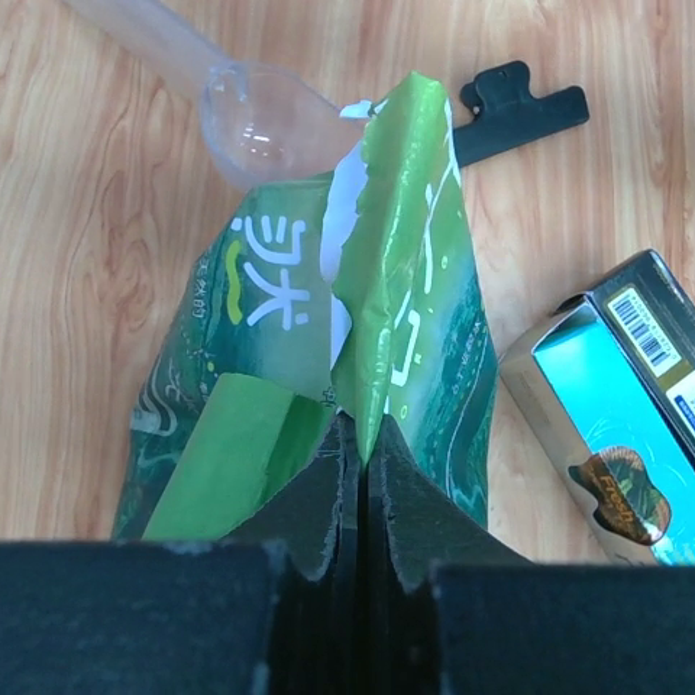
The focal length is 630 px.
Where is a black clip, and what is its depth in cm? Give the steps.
Location: (517, 116)
Edge pixels: (499, 67), (526, 142)
Size in the image = √((526 − 499)² + (142 − 67)²) = 80 px
Real size ≈ 4.4 cm
Distance from the camera = focal length × real size ÷ size in the image = 630 × 4.4 ÷ 80 = 34.6 cm
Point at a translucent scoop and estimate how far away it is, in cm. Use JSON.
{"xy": [278, 133], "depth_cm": 32.0}
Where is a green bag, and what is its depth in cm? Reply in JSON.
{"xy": [325, 271], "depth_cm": 14.5}
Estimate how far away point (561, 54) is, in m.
0.38
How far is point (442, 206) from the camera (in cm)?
15.2
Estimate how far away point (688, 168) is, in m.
0.38
